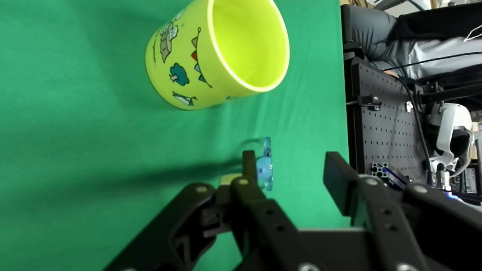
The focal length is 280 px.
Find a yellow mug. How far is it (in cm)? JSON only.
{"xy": [220, 60], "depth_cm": 17.9}
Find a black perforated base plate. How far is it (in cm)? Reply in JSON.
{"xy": [387, 142], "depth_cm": 63.1}
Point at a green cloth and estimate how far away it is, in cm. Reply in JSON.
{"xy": [104, 149], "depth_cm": 21.3}
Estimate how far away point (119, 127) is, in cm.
22.2
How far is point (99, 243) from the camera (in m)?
0.20
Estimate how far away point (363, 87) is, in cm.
56.2
